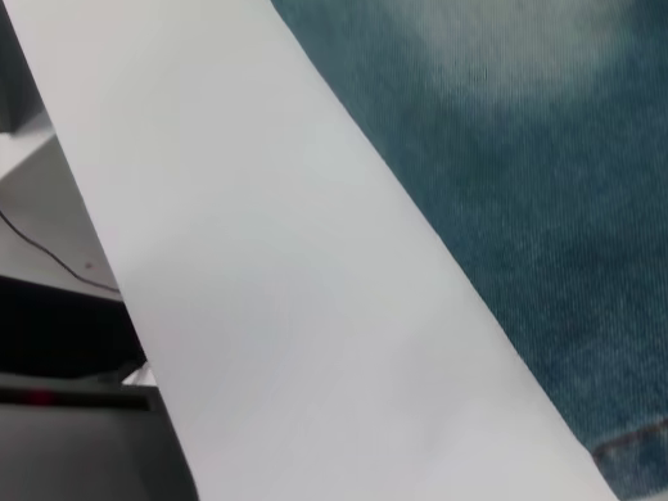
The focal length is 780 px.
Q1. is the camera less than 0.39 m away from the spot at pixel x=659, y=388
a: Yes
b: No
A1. a

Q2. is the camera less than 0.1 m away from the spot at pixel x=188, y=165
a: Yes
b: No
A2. b

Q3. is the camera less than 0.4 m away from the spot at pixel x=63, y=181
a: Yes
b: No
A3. b

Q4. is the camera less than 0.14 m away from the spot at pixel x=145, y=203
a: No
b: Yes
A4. a

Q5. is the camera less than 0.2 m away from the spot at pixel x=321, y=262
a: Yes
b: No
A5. b

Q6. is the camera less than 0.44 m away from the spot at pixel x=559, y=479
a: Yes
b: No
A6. a

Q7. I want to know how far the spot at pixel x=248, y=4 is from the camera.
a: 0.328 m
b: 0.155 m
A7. a

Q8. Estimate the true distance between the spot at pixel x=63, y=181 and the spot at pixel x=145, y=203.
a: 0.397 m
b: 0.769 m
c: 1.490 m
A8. a

